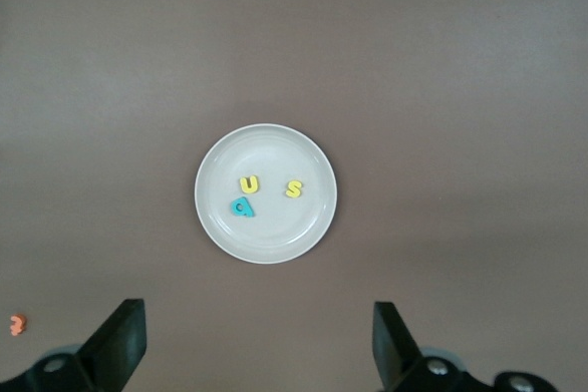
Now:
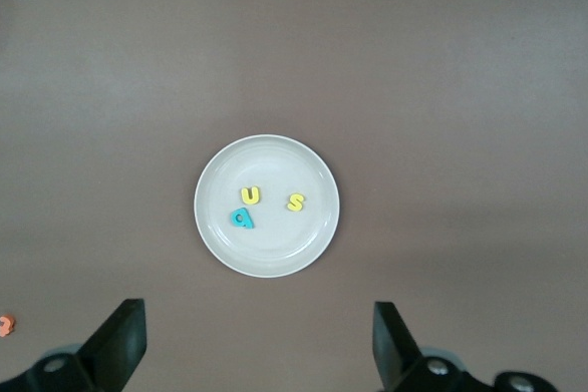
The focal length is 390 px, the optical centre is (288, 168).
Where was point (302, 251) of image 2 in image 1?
[303, 236]
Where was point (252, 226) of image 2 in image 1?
[252, 214]
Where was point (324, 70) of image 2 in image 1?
[315, 58]
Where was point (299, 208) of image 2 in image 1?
[297, 194]
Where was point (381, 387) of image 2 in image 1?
on the gripper
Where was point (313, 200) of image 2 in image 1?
[311, 185]
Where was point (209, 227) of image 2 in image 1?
[210, 217]
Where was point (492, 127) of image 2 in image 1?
[482, 106]
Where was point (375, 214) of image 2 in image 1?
[372, 196]
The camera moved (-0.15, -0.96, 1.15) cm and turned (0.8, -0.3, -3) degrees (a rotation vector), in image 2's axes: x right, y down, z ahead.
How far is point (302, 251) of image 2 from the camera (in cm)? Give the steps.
In image 1: (303, 236)
Lens distortion: small
Without the rotation = (303, 236) rotated by (-0.8, 0.3, 3) degrees = (301, 242)
Disparity in y = 242 - 251 = -9 px, too small to triangulate
Estimated depth ≈ 54.8 cm
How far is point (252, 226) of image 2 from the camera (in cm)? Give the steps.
In image 1: (252, 214)
Lens distortion: small
Without the rotation = (252, 214) rotated by (-0.8, 0.3, 3) degrees = (251, 218)
Disparity in y = 218 - 226 = -8 px, too small to triangulate
Estimated depth ≈ 55.0 cm
